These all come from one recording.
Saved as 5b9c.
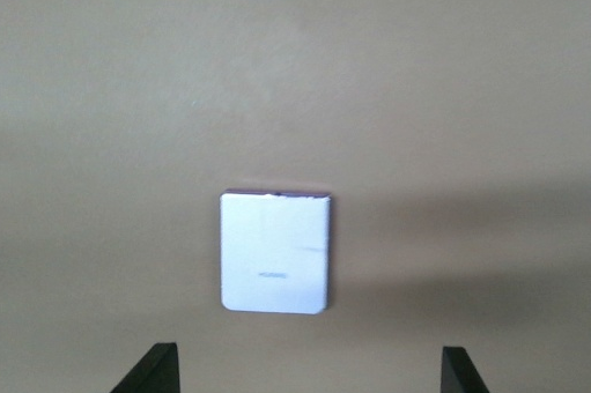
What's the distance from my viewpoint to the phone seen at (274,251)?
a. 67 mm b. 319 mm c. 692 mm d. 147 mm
b
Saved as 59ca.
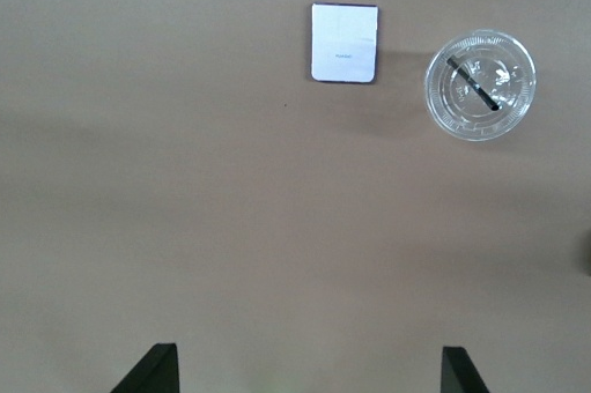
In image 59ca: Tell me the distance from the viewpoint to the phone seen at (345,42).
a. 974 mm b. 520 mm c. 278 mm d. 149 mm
b
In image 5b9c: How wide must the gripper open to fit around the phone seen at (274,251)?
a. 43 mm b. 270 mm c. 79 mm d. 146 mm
c
